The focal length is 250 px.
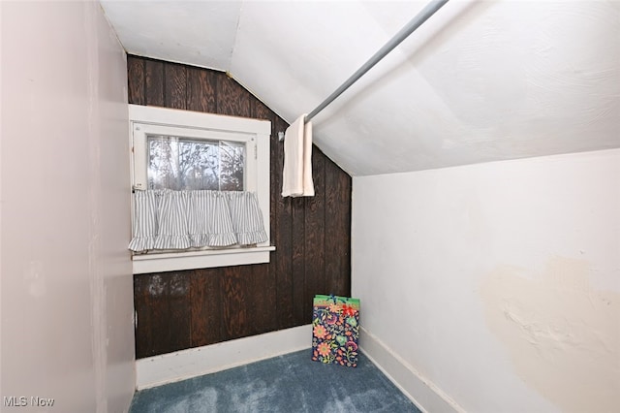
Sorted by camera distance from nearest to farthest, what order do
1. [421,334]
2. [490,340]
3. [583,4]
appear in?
[583,4], [490,340], [421,334]

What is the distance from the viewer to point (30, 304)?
0.63m

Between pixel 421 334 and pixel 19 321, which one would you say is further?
pixel 421 334

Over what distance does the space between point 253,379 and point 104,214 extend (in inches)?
52.7

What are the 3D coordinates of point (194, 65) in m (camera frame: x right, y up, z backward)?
(-0.76, 0.93, -1.65)

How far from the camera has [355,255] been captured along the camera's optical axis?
2105 millimetres

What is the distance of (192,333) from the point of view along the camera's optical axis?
1.71 meters

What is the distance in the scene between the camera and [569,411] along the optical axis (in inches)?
33.5

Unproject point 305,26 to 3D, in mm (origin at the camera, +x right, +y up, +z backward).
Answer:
(-18, 734, -1025)

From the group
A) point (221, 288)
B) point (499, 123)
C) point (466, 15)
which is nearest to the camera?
point (466, 15)

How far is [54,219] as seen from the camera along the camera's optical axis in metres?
0.74

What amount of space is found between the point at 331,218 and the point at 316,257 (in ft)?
1.13

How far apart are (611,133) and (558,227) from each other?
1.05 ft

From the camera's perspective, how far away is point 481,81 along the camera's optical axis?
814 mm

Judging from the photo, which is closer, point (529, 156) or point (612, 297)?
point (612, 297)

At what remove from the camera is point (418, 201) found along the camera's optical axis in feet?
4.75

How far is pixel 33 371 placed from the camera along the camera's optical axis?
0.63 meters

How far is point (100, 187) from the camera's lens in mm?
1059

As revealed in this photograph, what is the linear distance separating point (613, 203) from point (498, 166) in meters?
0.37

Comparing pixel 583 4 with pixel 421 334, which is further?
pixel 421 334

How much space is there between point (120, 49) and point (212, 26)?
1.83 feet

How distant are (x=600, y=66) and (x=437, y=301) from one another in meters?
1.11

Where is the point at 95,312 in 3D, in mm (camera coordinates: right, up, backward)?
(-849, -420, -994)
